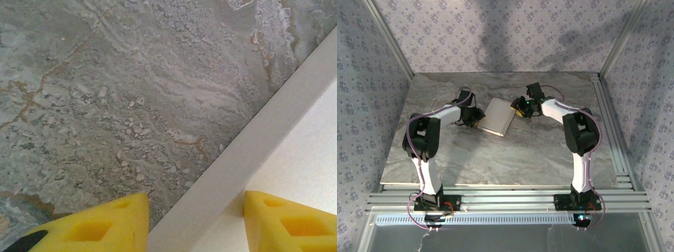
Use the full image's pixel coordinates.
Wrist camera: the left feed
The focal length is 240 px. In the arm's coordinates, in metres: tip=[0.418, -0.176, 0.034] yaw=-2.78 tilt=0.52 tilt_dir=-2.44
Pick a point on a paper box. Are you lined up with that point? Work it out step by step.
Paper box: at (335, 126)
Spot straight below the gripper: (194, 204)
Error right in the picture ≈ 0.065 m
Error up in the picture ≈ 0.025 m
Picture right, in the arm's axes = (cos(yaw), sin(yaw)) = (cos(-2.78), sin(-2.78)) = (-0.935, -0.354)
Picture up, in the arm's axes = (-sin(yaw), cos(yaw)) = (0.354, -0.935)
Move = error right × picture right + error up × picture up = 0.065 × (-0.935, -0.354) + 0.025 × (0.354, -0.935) = (-0.052, -0.046) m
Target = tip + move = (0.418, -0.176) + (-0.052, -0.046) = (0.366, -0.222) m
Length of the move = √((-0.052)² + (-0.046)²) = 0.069 m
Lined up (within 0.02 m)? 0.069 ≥ 0.02, so no
